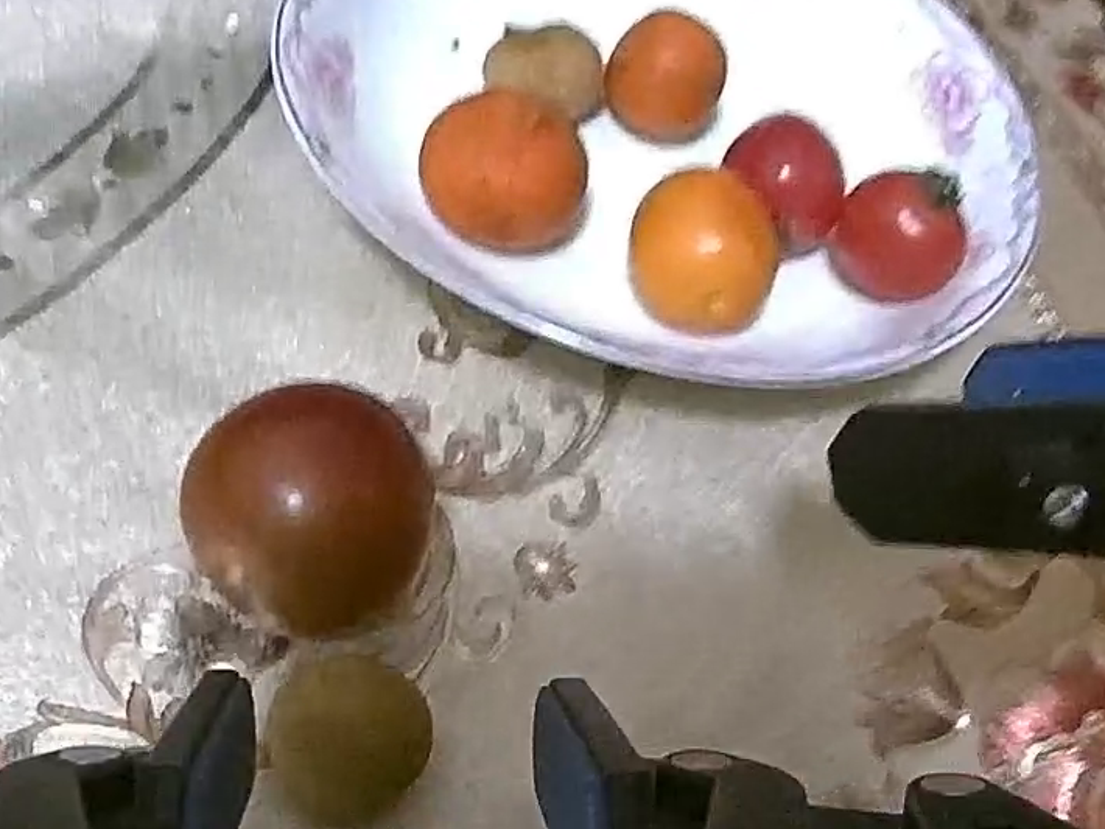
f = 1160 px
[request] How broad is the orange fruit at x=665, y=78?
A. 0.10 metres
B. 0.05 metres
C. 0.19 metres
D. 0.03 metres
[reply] D.
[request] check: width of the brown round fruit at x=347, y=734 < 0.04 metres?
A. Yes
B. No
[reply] A.
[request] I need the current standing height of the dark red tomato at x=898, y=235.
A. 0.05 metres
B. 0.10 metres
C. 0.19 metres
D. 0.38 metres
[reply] A.
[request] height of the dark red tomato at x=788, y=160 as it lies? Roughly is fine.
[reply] 0.04 metres.
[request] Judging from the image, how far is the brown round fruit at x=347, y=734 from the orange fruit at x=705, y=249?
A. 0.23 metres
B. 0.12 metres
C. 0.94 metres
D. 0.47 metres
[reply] B.
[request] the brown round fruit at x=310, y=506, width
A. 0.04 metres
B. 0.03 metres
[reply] A.
